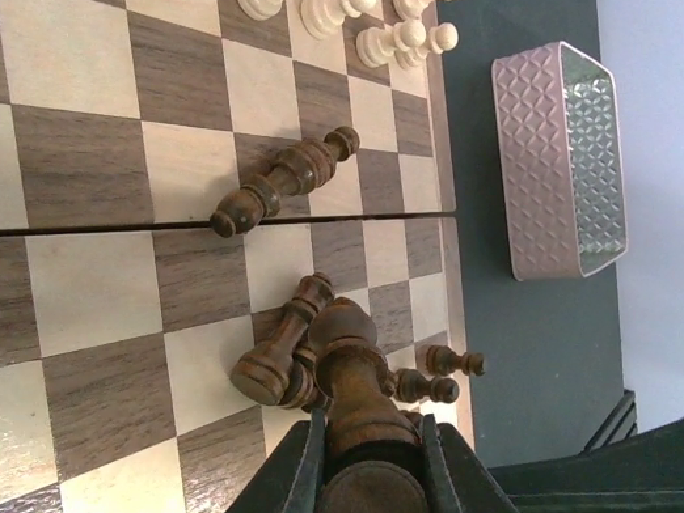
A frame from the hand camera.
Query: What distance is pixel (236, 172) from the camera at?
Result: 16.6cm
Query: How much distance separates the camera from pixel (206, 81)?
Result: 16.0cm
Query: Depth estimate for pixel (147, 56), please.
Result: 14.6cm
